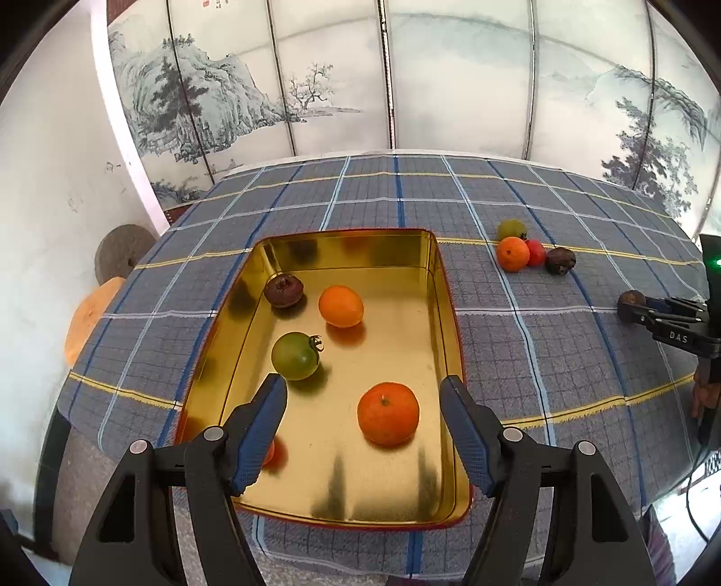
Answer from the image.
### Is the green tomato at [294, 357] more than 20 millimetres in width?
yes

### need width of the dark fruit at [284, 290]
I'd say 35 millimetres.

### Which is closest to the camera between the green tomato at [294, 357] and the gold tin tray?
The gold tin tray is in front.

